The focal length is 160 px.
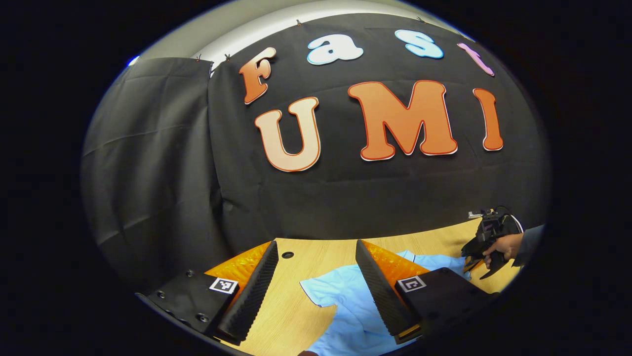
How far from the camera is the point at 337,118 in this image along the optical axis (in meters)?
0.545

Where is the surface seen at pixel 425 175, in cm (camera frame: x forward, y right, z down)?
(46.7, 39.4, -1.9)

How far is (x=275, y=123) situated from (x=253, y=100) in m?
0.257

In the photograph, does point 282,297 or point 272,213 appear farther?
point 272,213

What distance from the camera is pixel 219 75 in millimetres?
735

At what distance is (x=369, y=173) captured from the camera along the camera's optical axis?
1.847 ft

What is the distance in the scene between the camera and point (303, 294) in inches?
14.17

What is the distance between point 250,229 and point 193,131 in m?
0.758

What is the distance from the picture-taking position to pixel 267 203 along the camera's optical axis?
0.750 meters

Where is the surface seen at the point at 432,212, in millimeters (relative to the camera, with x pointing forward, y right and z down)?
(509, 479, 151)

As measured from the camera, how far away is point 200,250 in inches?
24.48

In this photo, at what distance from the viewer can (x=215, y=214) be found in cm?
74.6

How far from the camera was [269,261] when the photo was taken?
11.9 cm

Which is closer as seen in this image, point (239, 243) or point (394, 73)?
point (394, 73)

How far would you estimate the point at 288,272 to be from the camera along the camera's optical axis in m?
0.483

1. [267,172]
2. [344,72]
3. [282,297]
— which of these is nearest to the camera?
[282,297]

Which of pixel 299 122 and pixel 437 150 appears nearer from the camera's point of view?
pixel 437 150

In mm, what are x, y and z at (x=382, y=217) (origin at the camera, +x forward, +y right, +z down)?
(597, 278, 175)

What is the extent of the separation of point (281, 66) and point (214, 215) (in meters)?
0.967

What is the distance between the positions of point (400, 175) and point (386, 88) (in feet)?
1.202

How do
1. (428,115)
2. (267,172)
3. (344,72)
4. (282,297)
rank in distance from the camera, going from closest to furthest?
(282,297)
(428,115)
(344,72)
(267,172)

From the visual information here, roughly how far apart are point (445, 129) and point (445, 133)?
1.7 cm

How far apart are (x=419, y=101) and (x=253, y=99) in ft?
2.548
